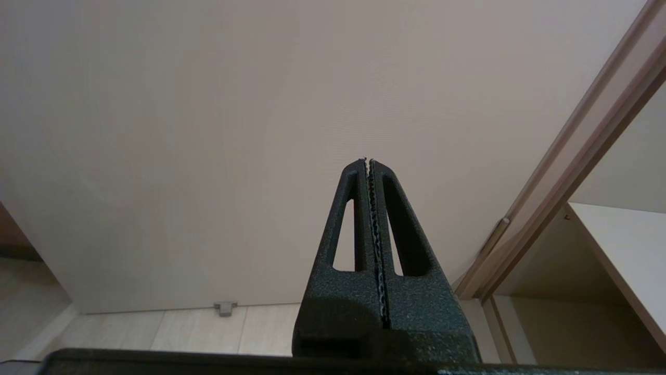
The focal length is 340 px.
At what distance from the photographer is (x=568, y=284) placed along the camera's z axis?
78.7cm

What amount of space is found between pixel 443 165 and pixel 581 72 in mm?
241

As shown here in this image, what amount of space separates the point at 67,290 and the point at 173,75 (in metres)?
0.586

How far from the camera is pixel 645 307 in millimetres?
487

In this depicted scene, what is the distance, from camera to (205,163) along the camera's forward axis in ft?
1.745

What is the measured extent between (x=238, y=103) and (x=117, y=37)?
6.20 inches

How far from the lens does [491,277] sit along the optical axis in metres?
0.838

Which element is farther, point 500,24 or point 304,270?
point 304,270

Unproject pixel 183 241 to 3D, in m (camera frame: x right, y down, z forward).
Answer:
(-0.291, 0.103, 0.648)

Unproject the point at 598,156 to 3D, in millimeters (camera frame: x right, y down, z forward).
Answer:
(441, -53, 543)

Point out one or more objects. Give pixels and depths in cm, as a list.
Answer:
- door (260, 129): 50.7 cm

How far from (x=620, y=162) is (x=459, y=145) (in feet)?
0.874

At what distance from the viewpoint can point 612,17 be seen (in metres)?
0.432

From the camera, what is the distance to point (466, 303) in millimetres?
910

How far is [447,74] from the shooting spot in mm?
473

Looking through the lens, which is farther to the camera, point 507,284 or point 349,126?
point 507,284

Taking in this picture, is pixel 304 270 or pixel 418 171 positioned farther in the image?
pixel 304 270

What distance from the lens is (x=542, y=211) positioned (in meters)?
0.658
